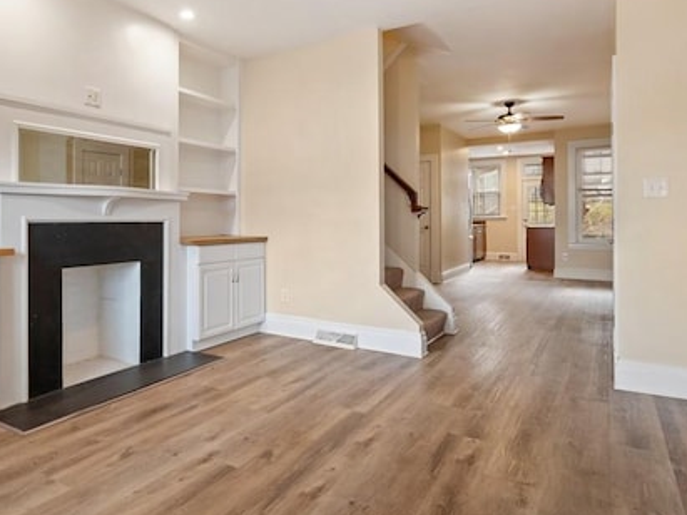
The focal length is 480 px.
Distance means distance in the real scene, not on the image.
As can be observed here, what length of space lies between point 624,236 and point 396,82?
269 cm

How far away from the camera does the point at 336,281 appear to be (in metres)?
4.22

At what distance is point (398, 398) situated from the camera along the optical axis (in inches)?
119

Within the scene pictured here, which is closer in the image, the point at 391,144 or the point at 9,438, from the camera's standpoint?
the point at 9,438

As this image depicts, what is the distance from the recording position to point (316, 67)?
420cm

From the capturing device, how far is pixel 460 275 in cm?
909

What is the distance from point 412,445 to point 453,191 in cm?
700

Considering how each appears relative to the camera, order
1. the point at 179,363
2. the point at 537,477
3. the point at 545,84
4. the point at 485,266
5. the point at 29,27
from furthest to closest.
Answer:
the point at 485,266
the point at 545,84
the point at 179,363
the point at 29,27
the point at 537,477

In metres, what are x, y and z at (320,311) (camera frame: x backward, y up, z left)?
(-4.30, -0.47, 0.22)

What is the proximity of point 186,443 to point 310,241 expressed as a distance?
2308mm

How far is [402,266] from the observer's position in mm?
4906

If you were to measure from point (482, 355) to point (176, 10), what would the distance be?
356 centimetres

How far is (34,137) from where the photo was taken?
9.00ft

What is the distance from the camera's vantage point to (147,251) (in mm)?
3428

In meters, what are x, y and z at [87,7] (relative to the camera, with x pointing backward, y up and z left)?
(-3.02, 1.71, 1.75)

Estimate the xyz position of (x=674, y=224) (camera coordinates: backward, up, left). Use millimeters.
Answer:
(-3109, 209, -1967)

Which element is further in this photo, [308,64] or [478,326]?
[478,326]

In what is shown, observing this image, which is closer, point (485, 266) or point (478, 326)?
point (478, 326)

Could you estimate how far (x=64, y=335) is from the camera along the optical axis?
10.8 ft

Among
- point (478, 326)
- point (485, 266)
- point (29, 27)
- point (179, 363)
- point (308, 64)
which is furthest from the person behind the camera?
point (485, 266)

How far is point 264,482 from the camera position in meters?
2.01

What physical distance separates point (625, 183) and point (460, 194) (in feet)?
20.1

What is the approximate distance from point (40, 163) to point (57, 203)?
295 millimetres
